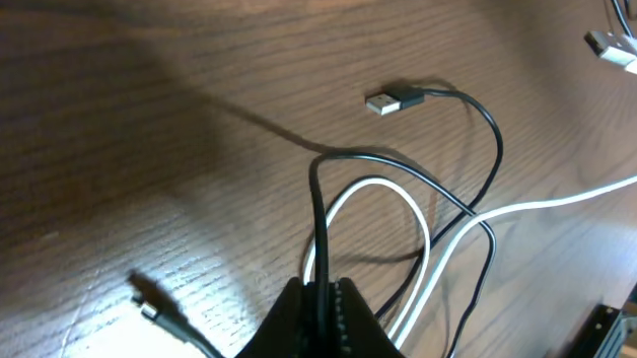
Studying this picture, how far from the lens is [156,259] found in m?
0.120

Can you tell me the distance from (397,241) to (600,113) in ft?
1.086

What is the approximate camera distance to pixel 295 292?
0.082m

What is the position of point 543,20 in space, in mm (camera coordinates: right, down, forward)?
(184, -129, 266)

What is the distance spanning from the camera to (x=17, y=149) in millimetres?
96

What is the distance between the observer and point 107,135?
108 millimetres

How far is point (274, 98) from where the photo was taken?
140 millimetres

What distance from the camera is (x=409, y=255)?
0.198 meters

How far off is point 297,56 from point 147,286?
0.110 meters

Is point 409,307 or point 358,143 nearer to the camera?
point 358,143

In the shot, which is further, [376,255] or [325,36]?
[376,255]

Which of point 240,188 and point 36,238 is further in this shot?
point 240,188

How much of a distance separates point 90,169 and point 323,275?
8.2 cm

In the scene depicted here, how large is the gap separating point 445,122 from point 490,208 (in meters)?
0.085

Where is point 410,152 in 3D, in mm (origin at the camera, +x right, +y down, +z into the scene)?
(53, -15, 190)

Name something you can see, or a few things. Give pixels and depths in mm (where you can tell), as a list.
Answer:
- silver plug (384, 101): 169 mm
- black cable (320, 216)
- white cable (408, 198)

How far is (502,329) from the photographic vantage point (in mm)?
272

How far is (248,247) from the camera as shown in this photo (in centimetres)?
13.9
